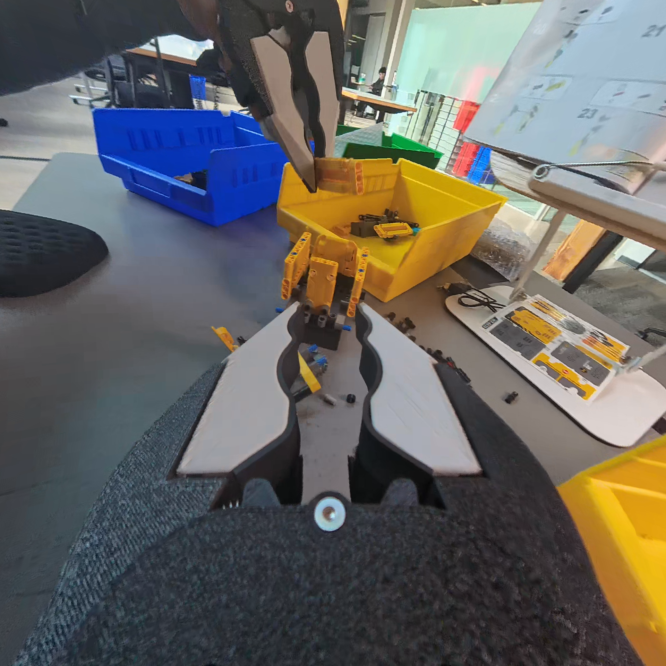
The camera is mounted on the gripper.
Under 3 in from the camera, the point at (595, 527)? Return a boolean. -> false
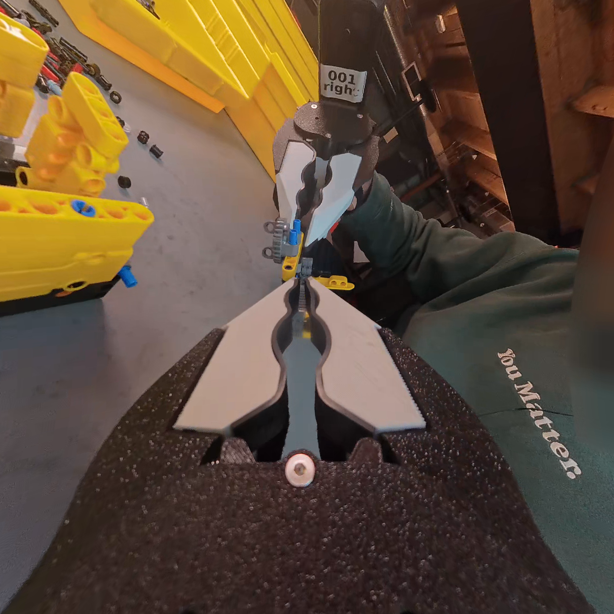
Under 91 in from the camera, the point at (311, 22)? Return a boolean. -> false
